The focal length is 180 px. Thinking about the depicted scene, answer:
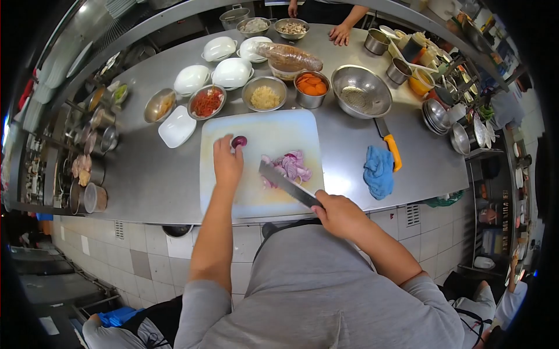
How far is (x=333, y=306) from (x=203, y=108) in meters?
0.697

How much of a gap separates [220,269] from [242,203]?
0.796 feet

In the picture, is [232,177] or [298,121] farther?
[298,121]

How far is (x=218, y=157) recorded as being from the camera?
44.8cm

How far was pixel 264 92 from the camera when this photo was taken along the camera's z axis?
61.6cm

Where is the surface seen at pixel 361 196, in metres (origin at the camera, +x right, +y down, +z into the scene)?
(0.292, 0.068, 0.564)

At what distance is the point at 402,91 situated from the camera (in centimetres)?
66.9

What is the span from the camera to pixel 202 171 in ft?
1.840

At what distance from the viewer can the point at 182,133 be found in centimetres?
60.9

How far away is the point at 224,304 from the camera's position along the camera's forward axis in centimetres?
25.3

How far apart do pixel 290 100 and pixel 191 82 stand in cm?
41.3

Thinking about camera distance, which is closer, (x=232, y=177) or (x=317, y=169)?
(x=232, y=177)

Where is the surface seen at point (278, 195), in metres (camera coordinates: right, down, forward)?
(0.007, 0.054, 0.523)

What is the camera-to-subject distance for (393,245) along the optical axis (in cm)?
29.8

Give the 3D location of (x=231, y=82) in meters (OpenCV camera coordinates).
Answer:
(-0.173, -0.366, 0.614)

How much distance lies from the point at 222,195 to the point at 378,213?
1.426 meters

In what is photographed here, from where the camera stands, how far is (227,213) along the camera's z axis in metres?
0.409

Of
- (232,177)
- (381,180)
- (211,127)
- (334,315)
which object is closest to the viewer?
(334,315)

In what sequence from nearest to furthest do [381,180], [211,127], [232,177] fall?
[232,177]
[381,180]
[211,127]

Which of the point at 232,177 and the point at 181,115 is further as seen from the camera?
the point at 181,115

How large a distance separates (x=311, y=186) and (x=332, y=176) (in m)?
0.133

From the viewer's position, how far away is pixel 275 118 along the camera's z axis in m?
0.568

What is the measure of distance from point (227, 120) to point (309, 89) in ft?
0.986
